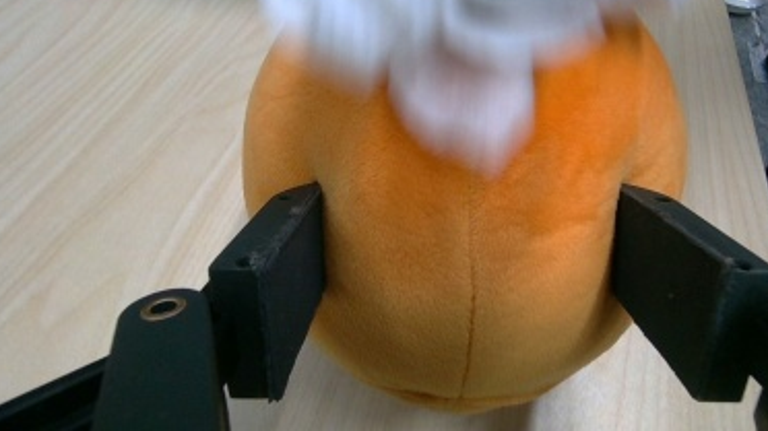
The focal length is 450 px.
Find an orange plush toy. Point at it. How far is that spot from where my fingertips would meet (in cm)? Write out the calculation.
Where the fingertips would meet: pixel (465, 213), depth ≈ 11.4 cm
Orange plush toy: pixel (471, 310), depth ≈ 7.5 cm
Forward = object depth − fingertip depth = 7.5 − 11.4 = -3.9 cm
Right of the fingertips ≈ -0.2 cm
Down from the fingertips ≈ 1.4 cm
Straight-line distance = √(forward² + right² + down²) = √((-3.9)² + (-0.2)² + 1.4²) = 4.1 cm
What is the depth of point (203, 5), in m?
0.26
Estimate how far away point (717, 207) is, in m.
0.18
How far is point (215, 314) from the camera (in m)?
0.06
